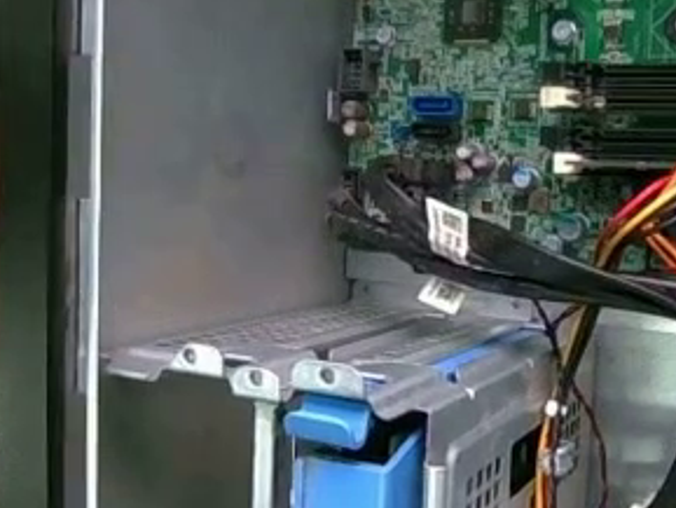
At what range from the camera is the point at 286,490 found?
0.211m

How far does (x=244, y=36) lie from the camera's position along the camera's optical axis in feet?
0.951

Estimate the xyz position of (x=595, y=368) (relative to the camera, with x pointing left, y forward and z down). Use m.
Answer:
(-0.091, 0.321, 0.040)

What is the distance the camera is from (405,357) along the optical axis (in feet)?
0.752

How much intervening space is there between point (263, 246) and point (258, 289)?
0.55 inches

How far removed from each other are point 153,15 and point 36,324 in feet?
0.297

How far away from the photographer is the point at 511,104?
0.315 meters

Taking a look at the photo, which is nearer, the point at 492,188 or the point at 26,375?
the point at 26,375

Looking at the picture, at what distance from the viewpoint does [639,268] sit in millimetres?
273

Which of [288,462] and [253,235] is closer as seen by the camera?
[288,462]

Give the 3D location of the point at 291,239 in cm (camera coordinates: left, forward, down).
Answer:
(1.6, 32.1, -0.5)

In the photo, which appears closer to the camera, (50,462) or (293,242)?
(50,462)

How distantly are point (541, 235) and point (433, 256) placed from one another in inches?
2.42

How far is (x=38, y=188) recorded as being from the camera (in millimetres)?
211

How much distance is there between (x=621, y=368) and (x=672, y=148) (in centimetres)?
8.0

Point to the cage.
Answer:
(352, 357)

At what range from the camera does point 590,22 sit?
0.300 metres

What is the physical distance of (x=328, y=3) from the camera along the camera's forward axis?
0.330 meters
